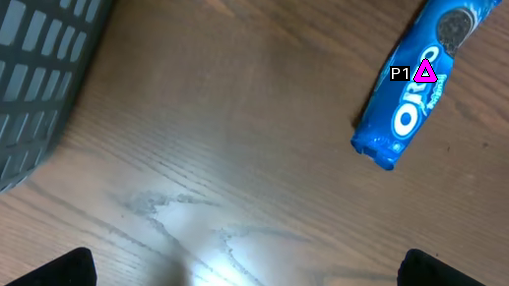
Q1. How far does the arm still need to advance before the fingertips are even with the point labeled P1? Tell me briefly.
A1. 22.3 cm more.

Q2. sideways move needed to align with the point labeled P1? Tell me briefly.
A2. My estimate is 16.5 cm right.

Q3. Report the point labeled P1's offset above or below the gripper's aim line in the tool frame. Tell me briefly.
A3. A correction of 1.4 cm up.

